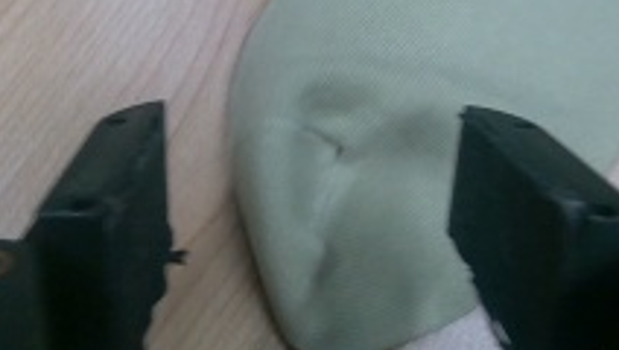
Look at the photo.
Work out how far the spot at (506, 118) is from the camera's viewpoint. [centimeters] Round it. Spell it out. -> nine centimetres
Please report the distance between the lens and the spot at (235, 138). [centimeters] Round it. Spell it out. -> thirteen centimetres
Range to the spot at (532, 16) (centimeters)? Round it. Spell it out. -> fourteen centimetres
depth of the spot at (252, 10)
[centimeters] Round it. Spell it out. -> fourteen centimetres
Depth of the spot at (404, 339) from the viewer (centimeters)? Round it. Spell it out. -> twelve centimetres
Can you tell how far the spot at (255, 287) is from the camera (centimeters)? Round it. Spell it out. -> twelve centimetres
